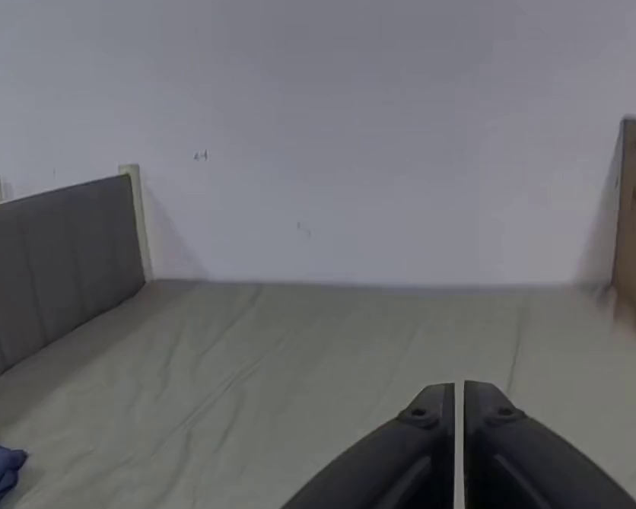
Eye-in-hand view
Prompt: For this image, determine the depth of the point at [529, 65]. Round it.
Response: Roughly 0.97 metres.

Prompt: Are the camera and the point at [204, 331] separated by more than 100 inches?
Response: No.

